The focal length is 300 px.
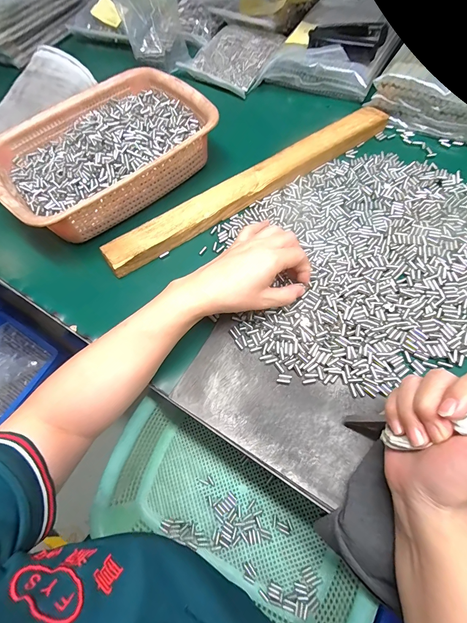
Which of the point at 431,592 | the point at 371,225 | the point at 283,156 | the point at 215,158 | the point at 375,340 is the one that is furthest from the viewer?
the point at 215,158

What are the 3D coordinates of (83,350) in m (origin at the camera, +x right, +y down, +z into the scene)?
(-0.146, 0.038, 0.292)

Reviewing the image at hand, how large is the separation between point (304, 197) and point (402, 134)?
189 mm

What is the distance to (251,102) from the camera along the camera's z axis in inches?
22.95

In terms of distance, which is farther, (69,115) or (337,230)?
(69,115)

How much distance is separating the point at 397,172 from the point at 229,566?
1.775 ft

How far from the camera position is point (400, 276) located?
1.106 feet

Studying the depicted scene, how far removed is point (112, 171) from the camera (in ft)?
1.262

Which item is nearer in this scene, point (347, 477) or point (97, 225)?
point (347, 477)

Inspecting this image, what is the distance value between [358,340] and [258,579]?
0.983ft

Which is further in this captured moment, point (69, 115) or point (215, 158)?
point (215, 158)

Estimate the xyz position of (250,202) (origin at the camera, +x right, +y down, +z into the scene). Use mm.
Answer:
(23, -148, 405)

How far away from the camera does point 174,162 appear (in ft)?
1.275

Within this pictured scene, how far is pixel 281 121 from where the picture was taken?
0.580 m

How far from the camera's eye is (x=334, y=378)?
0.972 feet

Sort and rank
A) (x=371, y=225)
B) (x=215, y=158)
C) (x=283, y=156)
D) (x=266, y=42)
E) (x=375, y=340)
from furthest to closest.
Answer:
(x=215, y=158)
(x=266, y=42)
(x=283, y=156)
(x=371, y=225)
(x=375, y=340)

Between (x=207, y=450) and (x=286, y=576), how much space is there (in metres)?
0.162

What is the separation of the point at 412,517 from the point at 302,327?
0.167 m

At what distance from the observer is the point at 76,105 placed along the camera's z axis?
17.24 inches

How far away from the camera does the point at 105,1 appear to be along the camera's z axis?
597 mm

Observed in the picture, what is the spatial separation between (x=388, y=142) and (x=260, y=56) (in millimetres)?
290

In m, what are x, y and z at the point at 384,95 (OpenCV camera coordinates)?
(0.213, -0.304, 0.422)

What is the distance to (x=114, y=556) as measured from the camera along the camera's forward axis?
0.718 feet
